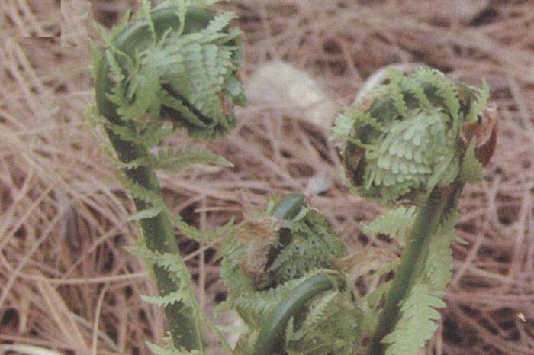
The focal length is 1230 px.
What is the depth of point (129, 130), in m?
0.292
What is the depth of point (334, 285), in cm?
29.0
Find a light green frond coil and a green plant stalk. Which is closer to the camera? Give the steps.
Light green frond coil: pixel (407, 136), depth ≈ 27.7 cm
Green plant stalk: pixel (148, 177), depth ≈ 30.7 cm
Depths: 27.7 < 30.7
Closer: light green frond coil
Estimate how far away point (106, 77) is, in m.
0.286
